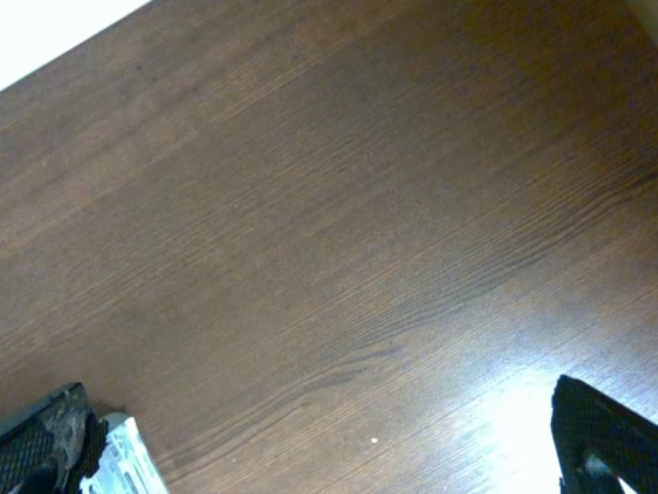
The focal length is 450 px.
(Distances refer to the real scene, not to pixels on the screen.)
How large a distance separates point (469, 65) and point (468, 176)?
0.112 metres

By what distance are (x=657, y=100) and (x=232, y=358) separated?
1.574ft

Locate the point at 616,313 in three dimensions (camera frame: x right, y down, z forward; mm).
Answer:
(268, 62, 429)

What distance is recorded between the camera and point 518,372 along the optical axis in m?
0.422

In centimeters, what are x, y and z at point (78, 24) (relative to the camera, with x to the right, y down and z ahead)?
(-24.3, -21.6, 41.4)

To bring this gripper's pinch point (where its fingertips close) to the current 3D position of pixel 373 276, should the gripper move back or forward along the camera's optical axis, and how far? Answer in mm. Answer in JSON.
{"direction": "forward", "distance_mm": 330}

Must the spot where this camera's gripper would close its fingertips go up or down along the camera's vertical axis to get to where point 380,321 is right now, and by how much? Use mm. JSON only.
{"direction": "down", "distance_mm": 36}

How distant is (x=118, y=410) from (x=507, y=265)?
0.392 meters

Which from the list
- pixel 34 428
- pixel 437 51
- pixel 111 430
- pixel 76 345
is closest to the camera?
pixel 34 428

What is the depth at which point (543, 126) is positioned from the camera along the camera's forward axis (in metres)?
0.441

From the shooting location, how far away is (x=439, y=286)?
42.6 centimetres

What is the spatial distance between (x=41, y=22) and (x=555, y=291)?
0.539m

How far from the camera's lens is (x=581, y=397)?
0.086 metres

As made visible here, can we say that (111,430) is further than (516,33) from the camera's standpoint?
No

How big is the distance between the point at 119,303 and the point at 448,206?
1.078ft

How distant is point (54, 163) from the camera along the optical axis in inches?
16.68

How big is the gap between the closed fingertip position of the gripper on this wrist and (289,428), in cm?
34.5

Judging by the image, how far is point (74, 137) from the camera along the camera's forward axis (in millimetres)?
426

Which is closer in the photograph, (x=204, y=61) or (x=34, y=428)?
(x=34, y=428)

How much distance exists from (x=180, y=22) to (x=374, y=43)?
197 mm

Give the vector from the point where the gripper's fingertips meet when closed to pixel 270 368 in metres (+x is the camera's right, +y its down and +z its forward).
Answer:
(-0.049, 0.079, 0.320)

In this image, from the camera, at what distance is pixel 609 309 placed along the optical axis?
0.429 metres

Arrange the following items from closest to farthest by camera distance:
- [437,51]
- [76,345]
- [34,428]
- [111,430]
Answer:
[34,428], [111,430], [76,345], [437,51]

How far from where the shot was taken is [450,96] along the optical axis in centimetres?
44.1

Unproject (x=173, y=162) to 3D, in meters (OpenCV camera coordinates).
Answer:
(-0.153, -0.083, 0.427)

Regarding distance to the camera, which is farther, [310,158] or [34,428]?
[310,158]

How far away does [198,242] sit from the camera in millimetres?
422
